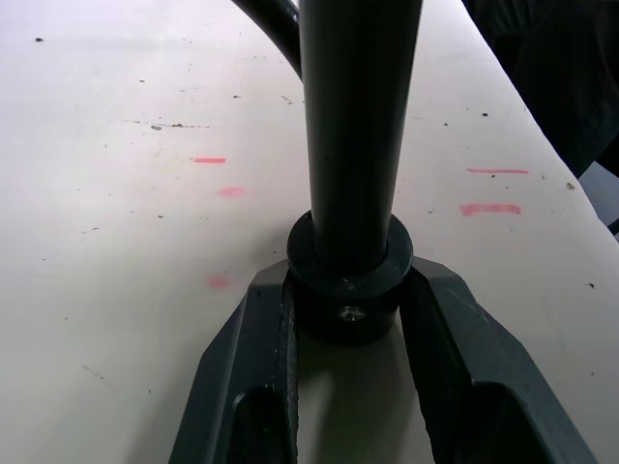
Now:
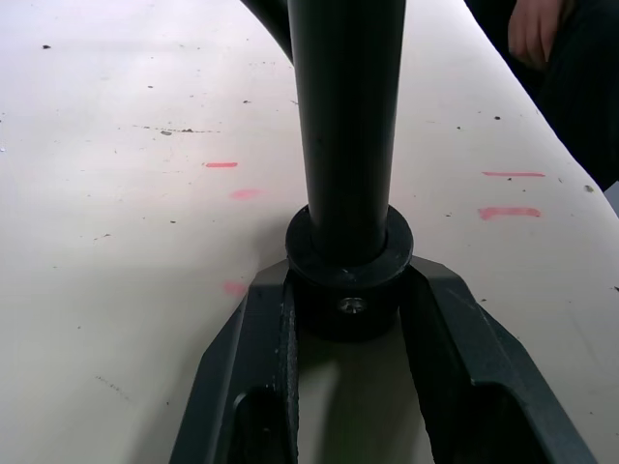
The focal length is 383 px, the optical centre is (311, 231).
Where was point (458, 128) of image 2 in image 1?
[446, 124]
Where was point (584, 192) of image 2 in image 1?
[566, 190]
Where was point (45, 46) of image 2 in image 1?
[38, 39]
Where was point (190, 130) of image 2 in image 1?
[179, 124]
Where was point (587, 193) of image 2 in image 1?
[568, 191]
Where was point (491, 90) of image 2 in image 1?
[481, 87]
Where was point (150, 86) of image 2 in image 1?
[141, 80]
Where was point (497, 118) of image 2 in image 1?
[485, 115]
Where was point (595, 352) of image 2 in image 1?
[565, 345]
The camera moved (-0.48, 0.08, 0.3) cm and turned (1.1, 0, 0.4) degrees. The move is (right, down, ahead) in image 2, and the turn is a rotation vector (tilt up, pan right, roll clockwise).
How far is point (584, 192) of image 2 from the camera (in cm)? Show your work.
Match in image 1: (566, 190)
Lens distortion: small
With the camera's turn undone = (566, 190) rotated by (-1.1, 0, -0.4) degrees = (565, 196)
Shift in x = 565 - 584 = -19 px
Pixels from centre = 565 - 311 = 254 px
Depth = (focal length × move right - pixels from centre × move ahead) / shift = (383 × (-0.48) - 254 × 0.3) / (-19) = (-183.84 - 76.2) / (-19) = -260.04 / (-19) = 13.7 cm
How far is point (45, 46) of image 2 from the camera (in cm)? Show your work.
Match in image 1: (38, 39)
Lens distortion: small
With the camera's turn undone = (38, 39) rotated by (-1.1, 0, -0.4) degrees = (39, 50)
Shift in x = 39 - 45 = -6 px, too small to triangulate
Estimated depth ≈ 19.0 cm
